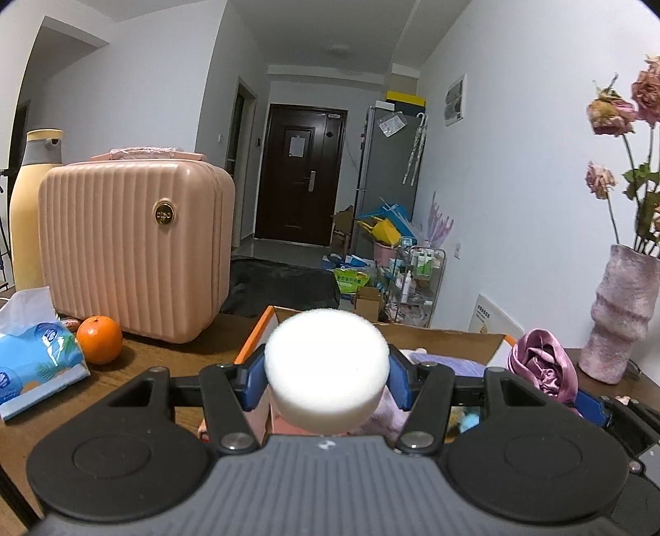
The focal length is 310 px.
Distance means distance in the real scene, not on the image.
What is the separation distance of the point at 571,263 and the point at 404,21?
2.761 m

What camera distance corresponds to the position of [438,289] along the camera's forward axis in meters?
1.965

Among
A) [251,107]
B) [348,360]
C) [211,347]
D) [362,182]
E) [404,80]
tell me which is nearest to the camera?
[348,360]

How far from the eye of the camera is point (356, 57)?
326.0 centimetres

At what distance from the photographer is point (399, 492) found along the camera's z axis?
44mm

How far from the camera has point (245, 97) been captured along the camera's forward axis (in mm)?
3402

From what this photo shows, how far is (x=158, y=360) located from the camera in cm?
33.8

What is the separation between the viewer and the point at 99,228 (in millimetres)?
311

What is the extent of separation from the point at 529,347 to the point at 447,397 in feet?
0.396

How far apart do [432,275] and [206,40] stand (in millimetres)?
2723

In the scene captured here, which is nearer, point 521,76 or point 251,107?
point 521,76

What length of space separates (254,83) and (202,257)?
13.038ft

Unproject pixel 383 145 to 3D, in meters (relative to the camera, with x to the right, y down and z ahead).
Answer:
(0.516, -1.223, 2.703)

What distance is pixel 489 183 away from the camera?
1395 mm

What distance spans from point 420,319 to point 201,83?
2.606 m

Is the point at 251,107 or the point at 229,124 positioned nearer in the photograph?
the point at 229,124

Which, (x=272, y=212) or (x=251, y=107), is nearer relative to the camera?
(x=251, y=107)

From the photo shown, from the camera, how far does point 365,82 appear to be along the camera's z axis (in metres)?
3.885

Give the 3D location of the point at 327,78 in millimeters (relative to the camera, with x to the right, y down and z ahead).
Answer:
(-20, -2953, 3968)

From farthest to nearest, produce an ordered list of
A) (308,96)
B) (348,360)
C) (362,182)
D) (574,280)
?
(308,96) > (362,182) > (574,280) > (348,360)

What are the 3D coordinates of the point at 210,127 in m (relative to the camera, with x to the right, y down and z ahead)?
(-1.105, -1.385, 2.496)

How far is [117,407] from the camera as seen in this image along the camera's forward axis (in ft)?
0.223

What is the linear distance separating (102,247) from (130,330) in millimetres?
118
